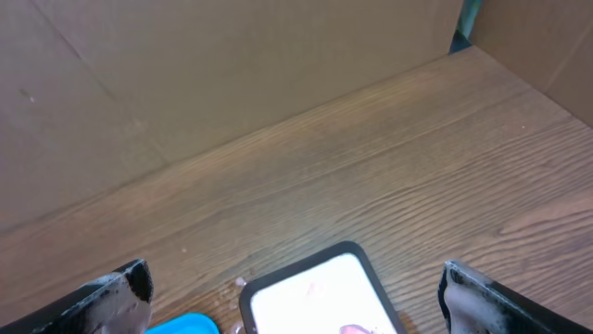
How far off is point column 40, row 48 from whoever took this picture? [cm] Roughly is fine. Return JSON.
Answer: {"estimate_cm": 41}
Give the depth of point column 162, row 183 relative to the camera. [cm] Roughly is fine. Return JSON.
Answer: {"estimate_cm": 62}
Which is farther out, point column 440, row 118 or point column 130, row 78? Return JSON.
Answer: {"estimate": "point column 440, row 118"}
What distance is point column 75, row 225 from the camera at? [cm] Roughly is fine. Return JSON.
Answer: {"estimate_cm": 59}
Need depth of point column 176, row 228 from the camera. [cm] Roughly is fine. Return JSON.
Answer: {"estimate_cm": 55}
Camera distance of point column 102, row 235? [cm] Roughly is fine. Return JSON.
Answer: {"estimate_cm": 57}
